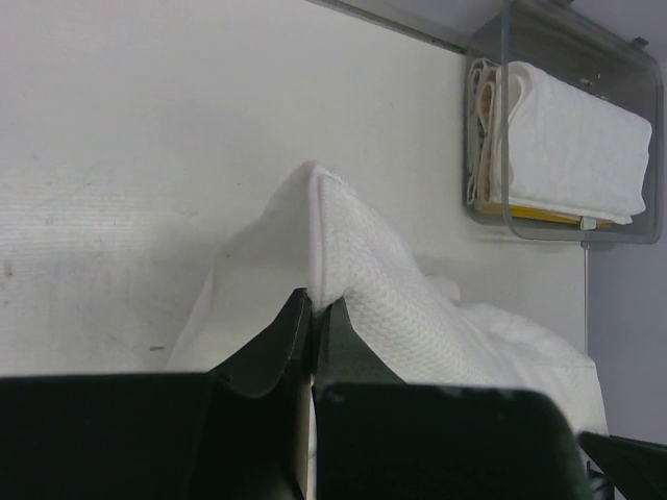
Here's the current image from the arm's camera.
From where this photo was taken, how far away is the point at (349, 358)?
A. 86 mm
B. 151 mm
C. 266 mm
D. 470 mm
A.
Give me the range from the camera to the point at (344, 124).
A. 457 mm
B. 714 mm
A.
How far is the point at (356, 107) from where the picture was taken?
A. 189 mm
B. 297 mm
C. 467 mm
C.
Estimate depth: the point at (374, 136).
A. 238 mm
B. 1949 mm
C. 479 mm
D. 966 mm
C.
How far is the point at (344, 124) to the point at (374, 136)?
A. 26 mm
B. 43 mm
B.
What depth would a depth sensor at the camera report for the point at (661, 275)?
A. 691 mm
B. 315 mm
A.
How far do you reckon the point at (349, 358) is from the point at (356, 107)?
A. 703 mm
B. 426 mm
B.
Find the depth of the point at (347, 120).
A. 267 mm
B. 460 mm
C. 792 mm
B.
